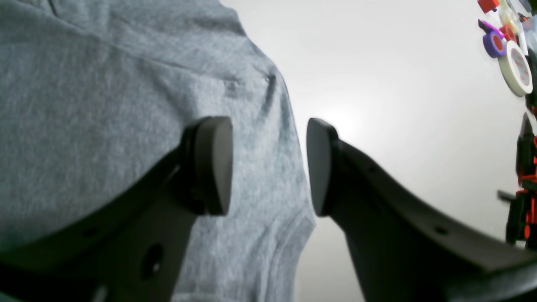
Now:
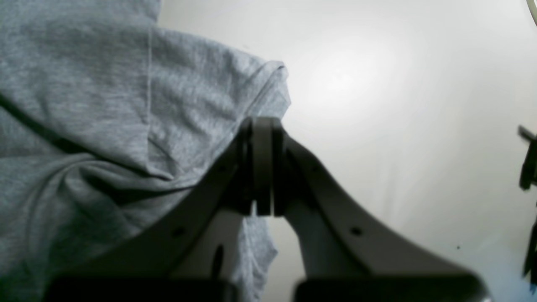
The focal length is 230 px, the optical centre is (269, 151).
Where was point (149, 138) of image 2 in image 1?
hidden
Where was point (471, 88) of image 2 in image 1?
[451, 159]
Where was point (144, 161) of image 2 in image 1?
hidden
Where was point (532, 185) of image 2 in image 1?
[517, 242]
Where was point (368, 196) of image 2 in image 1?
hidden
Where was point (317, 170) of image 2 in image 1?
on the gripper
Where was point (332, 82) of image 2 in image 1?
hidden
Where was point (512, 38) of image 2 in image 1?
[475, 112]
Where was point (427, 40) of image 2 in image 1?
[408, 123]
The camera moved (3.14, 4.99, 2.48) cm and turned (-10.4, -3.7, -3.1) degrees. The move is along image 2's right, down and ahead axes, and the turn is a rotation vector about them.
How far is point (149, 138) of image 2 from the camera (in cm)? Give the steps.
Match in image 1: hidden, so can't triangulate
Depth by eye ≈ 18.9 cm
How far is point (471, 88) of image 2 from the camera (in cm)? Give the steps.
Match in image 1: (451, 159)
Lens distortion: small
Corrected for the turn = (451, 159) rotated by (10.4, 3.7, 3.1) degrees = (478, 127)
Shift in y = 127 − 88 = 39 px
Pixels from centre = 127 − 151 = -24 px
Depth = (focal length × move down − pixels from centre × move ahead) / shift = (230 × 4.99 − (-24) × 2.48) / 39 = (1147.7 − (-59.52)) / 39 = 1207.22 / 39 = 31.0 cm
